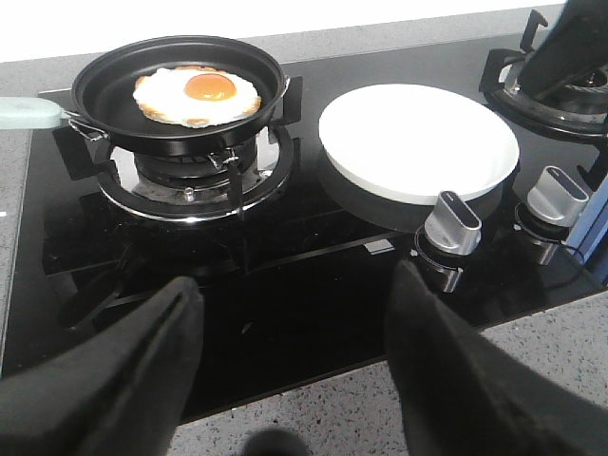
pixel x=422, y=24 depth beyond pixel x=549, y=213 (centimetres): 33.9
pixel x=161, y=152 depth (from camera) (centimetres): 32.8
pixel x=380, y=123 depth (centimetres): 48.4
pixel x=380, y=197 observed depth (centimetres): 40.5
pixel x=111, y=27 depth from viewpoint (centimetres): 60.5
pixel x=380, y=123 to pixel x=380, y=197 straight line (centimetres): 11.2
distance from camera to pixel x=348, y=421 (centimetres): 26.6
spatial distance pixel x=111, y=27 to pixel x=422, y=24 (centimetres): 44.2
